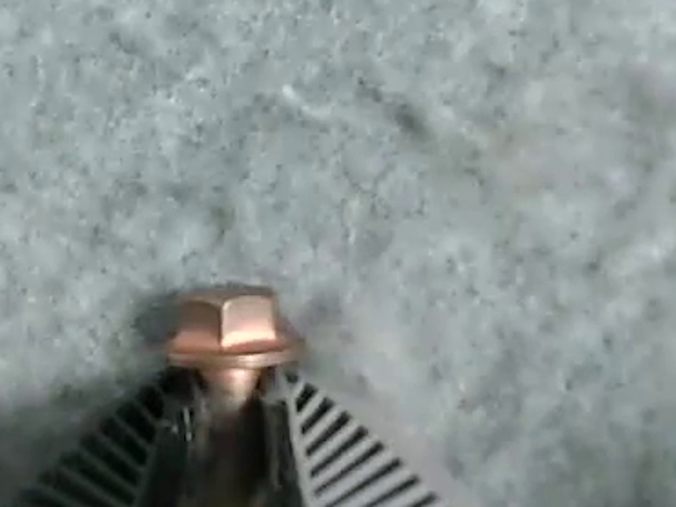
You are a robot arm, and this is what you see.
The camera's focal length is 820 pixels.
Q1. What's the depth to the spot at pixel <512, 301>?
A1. Around 4.2 inches.

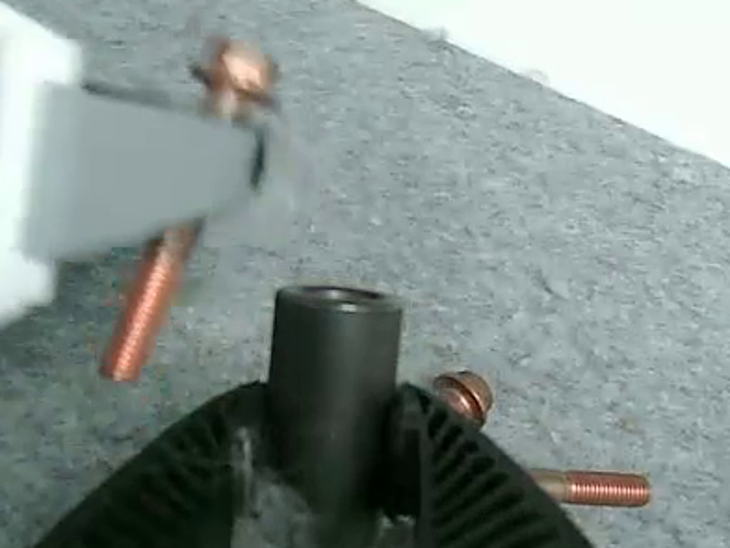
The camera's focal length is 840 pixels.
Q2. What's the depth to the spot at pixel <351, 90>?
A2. Around 16.8 inches.

